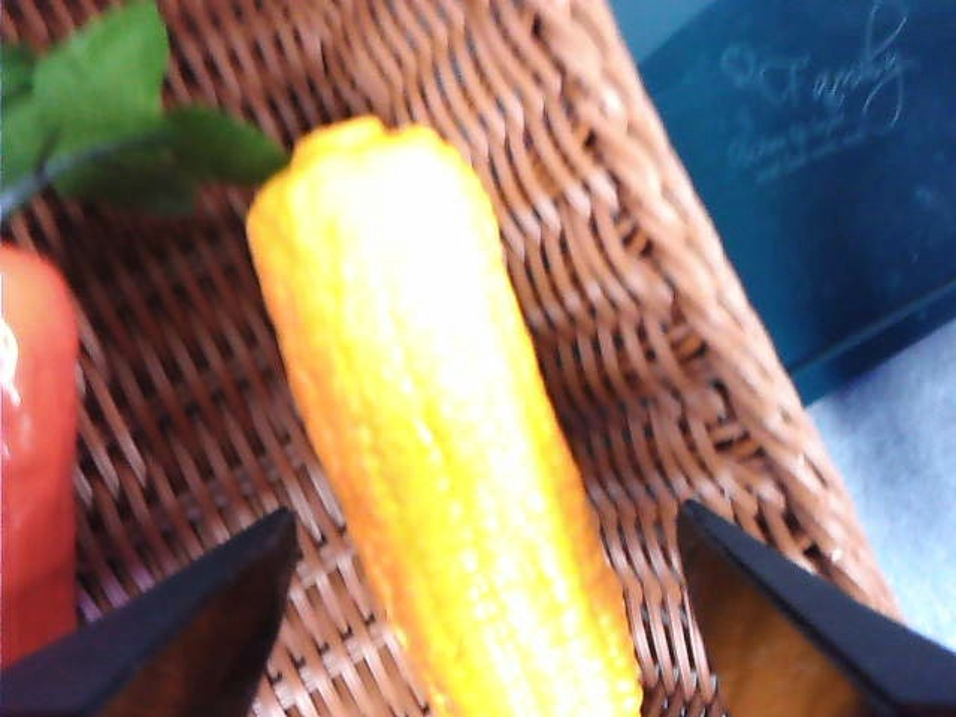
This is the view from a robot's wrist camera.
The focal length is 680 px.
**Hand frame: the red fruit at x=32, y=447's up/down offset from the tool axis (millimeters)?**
That's 21 millimeters up, gripper frame.

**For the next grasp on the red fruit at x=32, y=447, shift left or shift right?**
Left!

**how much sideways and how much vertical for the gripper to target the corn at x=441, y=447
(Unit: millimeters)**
9 millimeters left and 16 millimeters up in the gripper's own frame.

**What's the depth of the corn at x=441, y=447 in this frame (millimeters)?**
Roughly 115 millimeters from the viewpoint.

